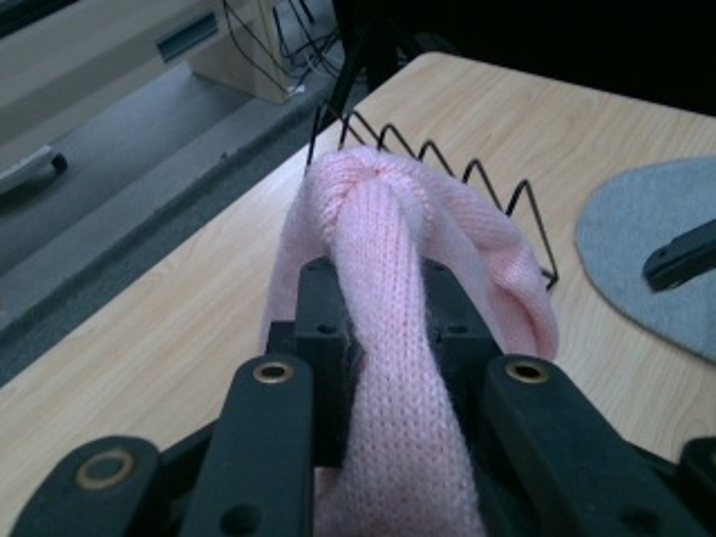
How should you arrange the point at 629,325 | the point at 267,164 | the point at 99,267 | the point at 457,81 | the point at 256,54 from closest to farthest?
the point at 629,325, the point at 457,81, the point at 99,267, the point at 267,164, the point at 256,54

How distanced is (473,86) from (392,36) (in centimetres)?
104.3

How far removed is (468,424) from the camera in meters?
0.082

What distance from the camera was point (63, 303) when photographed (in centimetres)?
127.5

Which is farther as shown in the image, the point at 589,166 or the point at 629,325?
the point at 589,166

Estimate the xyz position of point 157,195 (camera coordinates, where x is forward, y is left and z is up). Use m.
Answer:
(1.519, 0.646, 0.234)

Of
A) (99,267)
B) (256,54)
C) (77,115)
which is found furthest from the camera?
(256,54)

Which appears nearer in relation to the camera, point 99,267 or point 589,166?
point 589,166

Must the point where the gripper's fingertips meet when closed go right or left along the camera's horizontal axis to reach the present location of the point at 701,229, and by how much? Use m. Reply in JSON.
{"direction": "right", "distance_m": 0.144}

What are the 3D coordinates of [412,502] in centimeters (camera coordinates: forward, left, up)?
(7.2, -0.8, -3.5)

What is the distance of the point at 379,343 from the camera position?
0.271 feet

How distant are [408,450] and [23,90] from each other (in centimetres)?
140.2

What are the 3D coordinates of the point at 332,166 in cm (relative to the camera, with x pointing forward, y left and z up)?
(11.6, 0.6, 2.4)

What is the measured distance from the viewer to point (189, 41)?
4.594 ft

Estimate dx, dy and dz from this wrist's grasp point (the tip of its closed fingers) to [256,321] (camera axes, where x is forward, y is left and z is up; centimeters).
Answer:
(32.9, 9.6, -4.1)

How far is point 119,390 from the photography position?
41.1 cm

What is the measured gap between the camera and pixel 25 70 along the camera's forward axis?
1100mm

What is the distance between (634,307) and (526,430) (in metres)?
0.393

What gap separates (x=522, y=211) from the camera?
0.490 metres

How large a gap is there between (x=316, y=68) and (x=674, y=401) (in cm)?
181.7

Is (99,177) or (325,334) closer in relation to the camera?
(325,334)

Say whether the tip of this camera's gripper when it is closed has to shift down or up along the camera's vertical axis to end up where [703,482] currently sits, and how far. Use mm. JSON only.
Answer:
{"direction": "down", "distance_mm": 17}

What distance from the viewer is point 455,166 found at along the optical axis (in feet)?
1.787

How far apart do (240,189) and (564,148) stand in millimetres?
1123

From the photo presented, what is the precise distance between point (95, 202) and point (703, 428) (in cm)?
165.5

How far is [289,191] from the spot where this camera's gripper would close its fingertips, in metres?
0.457

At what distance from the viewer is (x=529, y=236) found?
47.0 cm
